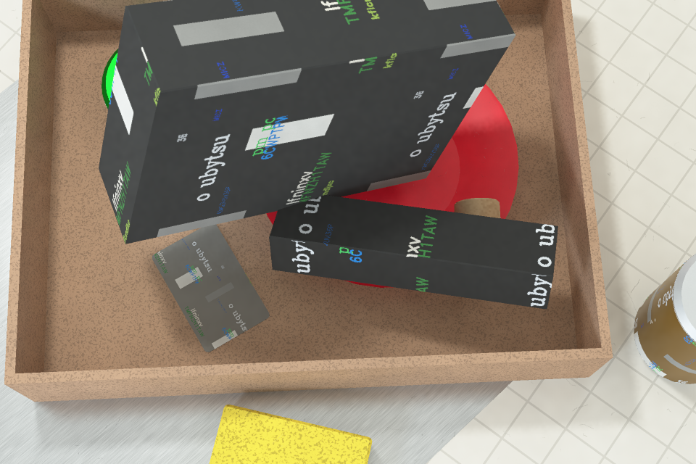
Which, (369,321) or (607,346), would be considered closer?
(607,346)

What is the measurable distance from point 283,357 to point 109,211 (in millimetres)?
174

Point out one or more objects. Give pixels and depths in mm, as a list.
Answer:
- card (210,287): 819 mm

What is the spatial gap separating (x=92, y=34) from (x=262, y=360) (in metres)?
0.297

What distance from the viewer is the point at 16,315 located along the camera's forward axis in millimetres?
739

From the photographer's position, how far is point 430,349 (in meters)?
0.807

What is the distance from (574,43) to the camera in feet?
2.631

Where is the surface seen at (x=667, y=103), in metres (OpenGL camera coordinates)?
(0.250, 0.101, -0.870)

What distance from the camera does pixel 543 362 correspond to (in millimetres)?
737

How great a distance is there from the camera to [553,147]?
85.5cm

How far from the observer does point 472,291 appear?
2.446 ft

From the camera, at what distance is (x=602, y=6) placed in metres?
0.896

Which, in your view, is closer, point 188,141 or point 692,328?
point 188,141

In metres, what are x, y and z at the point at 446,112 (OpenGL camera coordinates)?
(0.065, 0.079, -0.732)

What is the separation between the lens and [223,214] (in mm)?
734

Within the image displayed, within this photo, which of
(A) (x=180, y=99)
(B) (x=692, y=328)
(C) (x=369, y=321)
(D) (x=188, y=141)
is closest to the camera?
(A) (x=180, y=99)

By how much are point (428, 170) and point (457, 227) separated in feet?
0.227

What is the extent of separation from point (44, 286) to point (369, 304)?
0.238 m
